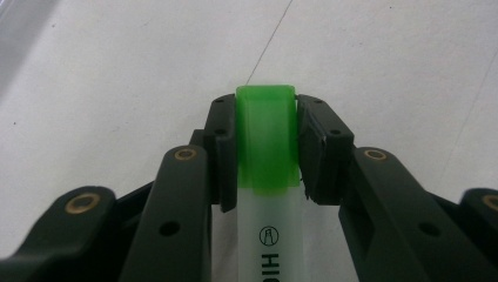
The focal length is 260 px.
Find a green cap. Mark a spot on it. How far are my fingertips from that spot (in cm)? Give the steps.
Where the fingertips would meet: at (260, 130), depth: about 10.8 cm
Green cap: at (267, 123), depth: about 9.1 cm
Ahead = object depth - fingertip depth = 9.1 - 10.8 = -1.7 cm
Right of the fingertips: about 0.2 cm
Down from the fingertips: about -0.1 cm
Total distance = sqrt(ahead^2 + right^2 + down^2) = sqrt((-1.7)^2 + 0.2^2 + (-0.1)^2) = 1.7 cm
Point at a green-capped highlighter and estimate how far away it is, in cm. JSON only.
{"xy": [268, 202], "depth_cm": 8.7}
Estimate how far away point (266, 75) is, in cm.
11.2
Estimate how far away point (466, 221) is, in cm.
6.3
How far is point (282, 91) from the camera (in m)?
0.093
